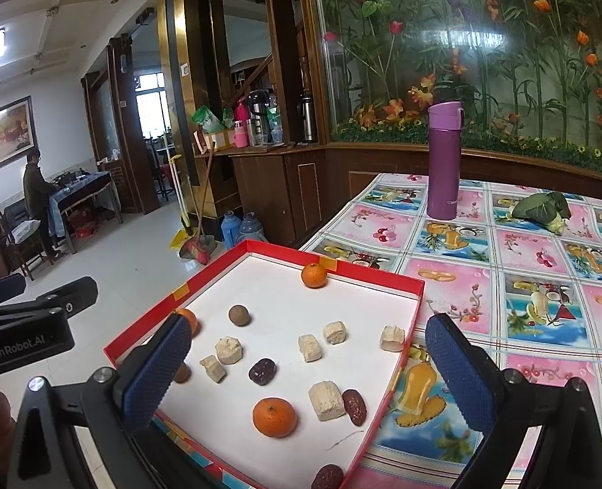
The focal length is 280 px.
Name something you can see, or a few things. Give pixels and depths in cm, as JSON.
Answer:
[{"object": "red tray", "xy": [374, 279], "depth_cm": 33.0}]

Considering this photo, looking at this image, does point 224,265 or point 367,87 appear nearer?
point 224,265

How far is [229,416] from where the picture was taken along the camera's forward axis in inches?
7.91

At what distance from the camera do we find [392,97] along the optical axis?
1.265 m

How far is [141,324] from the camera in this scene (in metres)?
0.274

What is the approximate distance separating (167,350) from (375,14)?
1639 mm

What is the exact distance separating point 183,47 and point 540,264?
237.7 cm

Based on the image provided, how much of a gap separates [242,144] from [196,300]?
5.456 ft

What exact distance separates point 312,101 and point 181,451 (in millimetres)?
1722

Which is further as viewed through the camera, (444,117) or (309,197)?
(309,197)

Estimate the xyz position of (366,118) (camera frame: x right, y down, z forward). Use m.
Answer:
(0.360, -0.694, 1.392)

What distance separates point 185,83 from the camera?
5.752 ft

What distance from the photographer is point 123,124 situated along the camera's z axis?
9.208ft

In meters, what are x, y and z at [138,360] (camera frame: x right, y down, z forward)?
(-0.051, 0.037, 0.072)

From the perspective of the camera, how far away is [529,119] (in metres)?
0.920

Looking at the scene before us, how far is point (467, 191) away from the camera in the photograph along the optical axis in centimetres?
56.0

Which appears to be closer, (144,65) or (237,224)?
(237,224)

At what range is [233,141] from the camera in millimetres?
1885
